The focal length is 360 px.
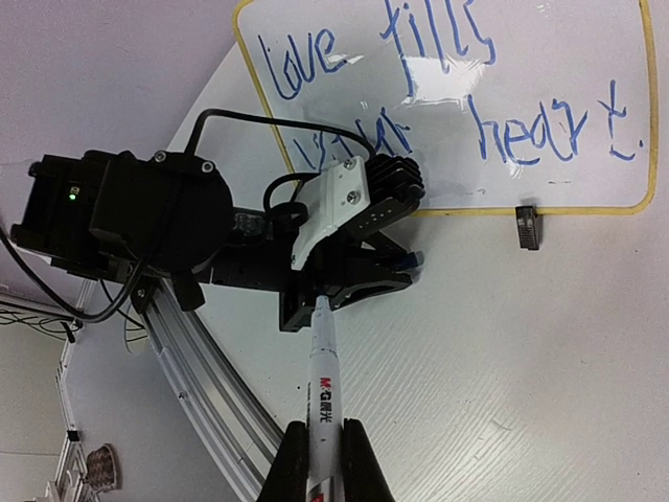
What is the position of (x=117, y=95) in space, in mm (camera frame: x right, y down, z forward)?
(-402, -301, 568)

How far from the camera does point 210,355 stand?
0.41 m

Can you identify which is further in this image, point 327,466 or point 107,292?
point 107,292

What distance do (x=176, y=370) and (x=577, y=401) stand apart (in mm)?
451

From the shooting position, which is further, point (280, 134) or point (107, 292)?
point (107, 292)

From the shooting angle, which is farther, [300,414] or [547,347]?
[300,414]

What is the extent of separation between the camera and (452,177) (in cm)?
24.9

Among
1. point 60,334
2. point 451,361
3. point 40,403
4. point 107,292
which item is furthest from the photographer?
point 40,403

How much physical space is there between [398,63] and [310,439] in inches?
8.86

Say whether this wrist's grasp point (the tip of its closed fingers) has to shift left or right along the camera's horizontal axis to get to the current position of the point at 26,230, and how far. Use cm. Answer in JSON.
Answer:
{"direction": "left", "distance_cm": 18.9}

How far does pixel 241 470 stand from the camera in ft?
1.09

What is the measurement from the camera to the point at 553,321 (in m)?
0.22

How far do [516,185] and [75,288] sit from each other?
884 millimetres

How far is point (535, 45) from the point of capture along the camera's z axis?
16.4 centimetres

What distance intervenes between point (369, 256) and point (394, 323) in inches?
2.42

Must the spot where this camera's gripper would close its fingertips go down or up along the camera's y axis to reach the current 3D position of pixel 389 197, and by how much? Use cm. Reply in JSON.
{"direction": "up", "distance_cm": 8.0}

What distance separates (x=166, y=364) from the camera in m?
0.45

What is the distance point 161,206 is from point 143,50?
610 millimetres

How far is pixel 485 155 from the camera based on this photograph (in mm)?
225

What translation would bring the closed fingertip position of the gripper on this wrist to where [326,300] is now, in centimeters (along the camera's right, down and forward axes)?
(-0.2, -3.3, 4.2)

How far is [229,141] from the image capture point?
1.737 feet

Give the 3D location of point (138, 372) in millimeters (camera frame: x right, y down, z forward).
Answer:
(-304, 195, 506)

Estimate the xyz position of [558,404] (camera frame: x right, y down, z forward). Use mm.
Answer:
(165, 108, 204)

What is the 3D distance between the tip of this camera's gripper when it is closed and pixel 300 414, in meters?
0.26

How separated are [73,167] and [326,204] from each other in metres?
0.17

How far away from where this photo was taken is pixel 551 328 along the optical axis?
223 mm

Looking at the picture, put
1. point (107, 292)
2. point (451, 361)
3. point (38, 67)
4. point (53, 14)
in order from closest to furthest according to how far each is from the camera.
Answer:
1. point (451, 361)
2. point (53, 14)
3. point (38, 67)
4. point (107, 292)
